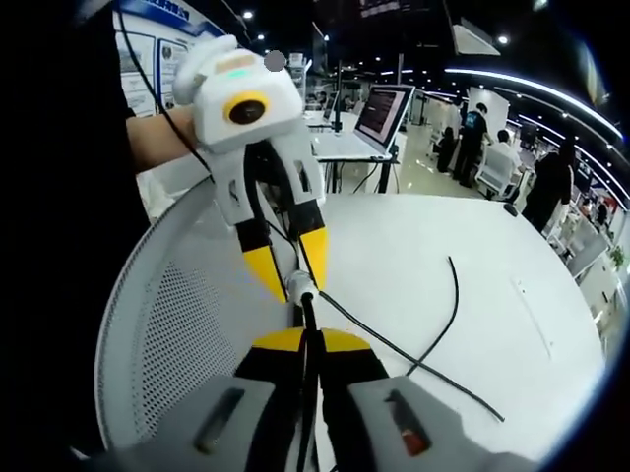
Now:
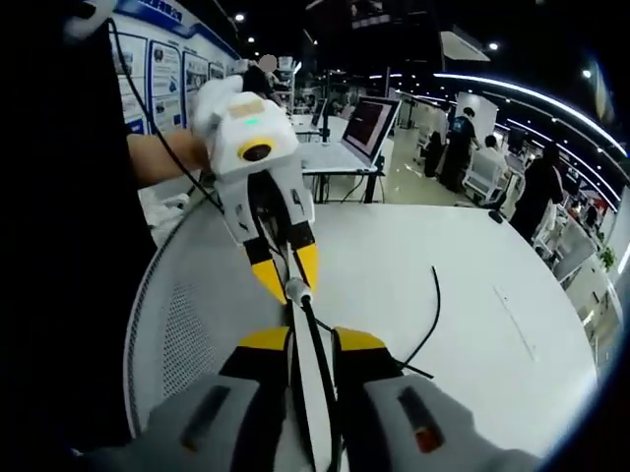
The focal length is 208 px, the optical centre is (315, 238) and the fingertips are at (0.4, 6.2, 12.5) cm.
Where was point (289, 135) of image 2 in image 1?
[289, 90]
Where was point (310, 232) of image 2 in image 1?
[319, 214]
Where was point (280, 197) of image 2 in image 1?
[282, 170]
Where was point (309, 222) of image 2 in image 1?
[318, 202]
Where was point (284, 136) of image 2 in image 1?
[283, 91]
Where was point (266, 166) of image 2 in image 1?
[265, 134]
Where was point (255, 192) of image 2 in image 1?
[253, 166]
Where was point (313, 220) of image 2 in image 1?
[323, 200]
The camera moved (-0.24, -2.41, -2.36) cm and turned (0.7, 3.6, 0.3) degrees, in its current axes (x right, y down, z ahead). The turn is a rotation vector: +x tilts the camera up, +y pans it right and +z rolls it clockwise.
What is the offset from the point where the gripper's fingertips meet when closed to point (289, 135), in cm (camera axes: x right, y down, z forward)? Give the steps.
Match in image 1: (289, 90)
Lens distortion: too large to triangulate
Depth ≈ 14.5 cm
Right of the camera ≈ -1.9 cm
Down from the camera ≈ -7.9 cm
Offset = (right, down, depth) - fingertips = (-1.9, -7.9, 14.5) - (0.4, 6.2, 12.5) = (-2.3, -14.1, 2.0) cm
Between the fingers? no
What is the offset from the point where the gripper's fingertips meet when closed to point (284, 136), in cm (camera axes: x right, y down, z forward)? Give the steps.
Match in image 1: (283, 91)
Lens distortion: too large to triangulate
Depth ≈ 14.1 cm
Right of the camera ≈ -2.3 cm
Down from the camera ≈ -7.7 cm
Offset = (right, down, depth) - fingertips = (-2.3, -7.7, 14.1) - (0.4, 6.2, 12.5) = (-2.7, -13.9, 1.6) cm
Between the fingers? no
